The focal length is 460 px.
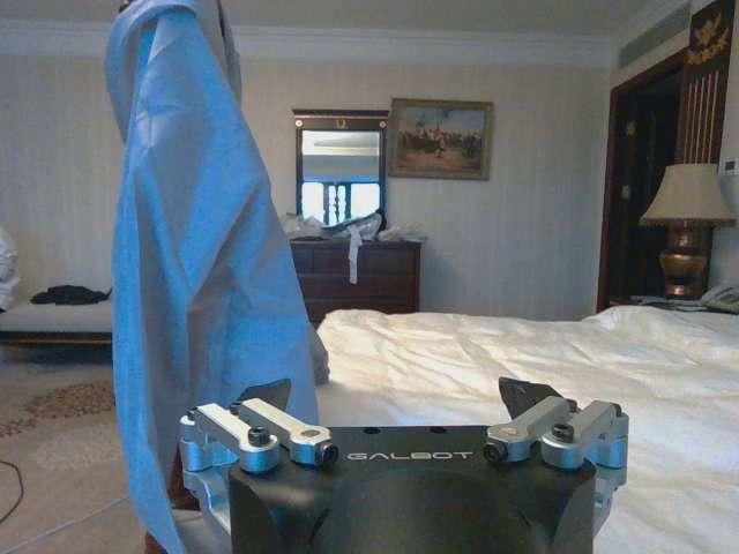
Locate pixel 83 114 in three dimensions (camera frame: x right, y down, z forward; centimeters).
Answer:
(-224.5, -131.3, 351.6)

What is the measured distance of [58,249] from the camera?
3.626 metres

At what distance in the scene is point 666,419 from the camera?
819 millimetres

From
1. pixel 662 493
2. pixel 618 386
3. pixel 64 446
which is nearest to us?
pixel 662 493

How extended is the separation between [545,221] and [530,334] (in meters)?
2.436

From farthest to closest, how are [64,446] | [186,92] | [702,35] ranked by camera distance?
1. [702,35]
2. [64,446]
3. [186,92]

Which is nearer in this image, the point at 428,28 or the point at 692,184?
the point at 692,184

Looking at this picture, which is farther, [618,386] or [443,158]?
[443,158]

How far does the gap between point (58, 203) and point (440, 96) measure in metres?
3.155

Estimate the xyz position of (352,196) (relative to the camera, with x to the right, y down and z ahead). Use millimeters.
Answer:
(-150, -686, 3625)

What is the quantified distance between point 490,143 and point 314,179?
143.7 cm

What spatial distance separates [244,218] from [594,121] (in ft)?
13.083

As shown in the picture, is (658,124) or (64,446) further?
(658,124)

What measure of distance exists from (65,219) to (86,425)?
6.964 ft

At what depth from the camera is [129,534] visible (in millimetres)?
1410

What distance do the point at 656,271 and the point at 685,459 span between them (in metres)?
3.297

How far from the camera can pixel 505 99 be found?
3621mm

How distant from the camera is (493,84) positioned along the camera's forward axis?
3602mm

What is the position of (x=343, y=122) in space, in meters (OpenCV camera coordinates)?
(-0.219, -1.250, 3.545)

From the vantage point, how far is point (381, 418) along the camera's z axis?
2.574 feet

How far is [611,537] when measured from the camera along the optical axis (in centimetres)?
49.9

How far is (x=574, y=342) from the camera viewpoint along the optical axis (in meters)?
1.442

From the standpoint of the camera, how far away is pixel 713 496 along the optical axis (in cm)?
58.6
